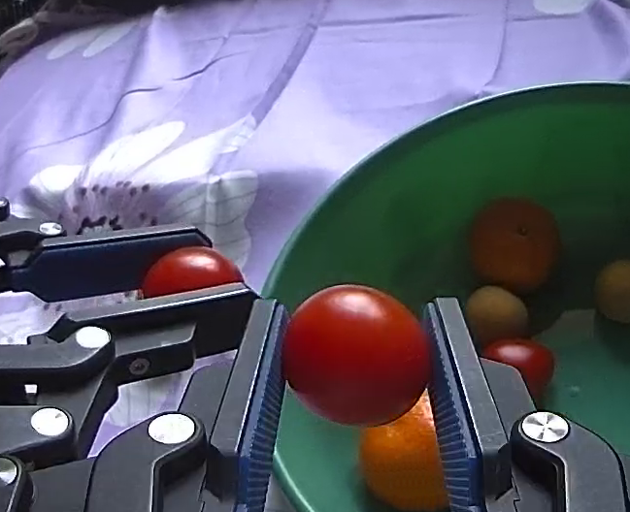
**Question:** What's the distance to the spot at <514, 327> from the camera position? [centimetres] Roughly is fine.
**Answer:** Close to 23 centimetres.

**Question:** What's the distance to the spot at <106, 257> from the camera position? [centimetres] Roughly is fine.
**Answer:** Close to 16 centimetres.

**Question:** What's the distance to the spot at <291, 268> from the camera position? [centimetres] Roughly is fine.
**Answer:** Close to 21 centimetres.

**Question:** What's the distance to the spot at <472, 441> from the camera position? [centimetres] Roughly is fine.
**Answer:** Close to 8 centimetres.

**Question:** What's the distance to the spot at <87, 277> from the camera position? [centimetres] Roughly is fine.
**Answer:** Close to 16 centimetres.

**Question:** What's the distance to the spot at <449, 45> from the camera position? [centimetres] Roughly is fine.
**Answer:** Close to 40 centimetres.

